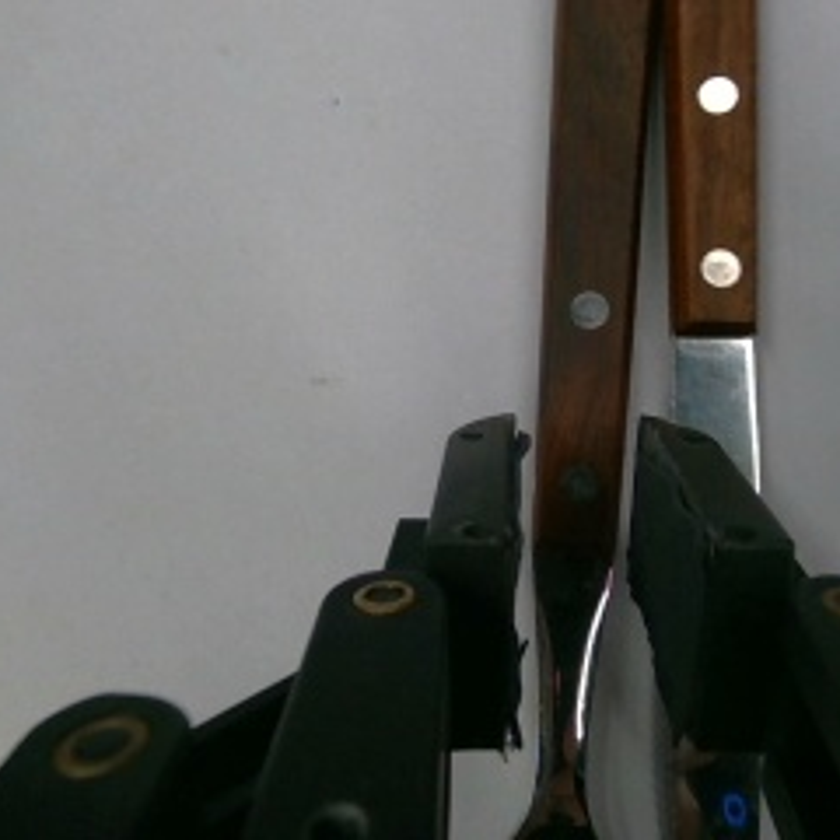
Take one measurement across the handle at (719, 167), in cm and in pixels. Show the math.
Physical size ≈ 1.3 cm
Edge pixels: (670, 167), (754, 167)
Size in pixels = 754 − 670 = 84 px
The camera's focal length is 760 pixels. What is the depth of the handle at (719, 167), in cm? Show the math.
Depth = focal length × physical size / size in pixels = 760 × 1.3 / 84 = 11.8 cm
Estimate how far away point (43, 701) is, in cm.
12.2
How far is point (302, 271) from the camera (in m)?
0.126
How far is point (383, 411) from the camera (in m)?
0.124
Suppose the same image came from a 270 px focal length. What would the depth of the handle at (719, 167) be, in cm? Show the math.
Depth = focal length × physical size / size in pixels = 270 × 1.3 / 84 = 4.2 cm
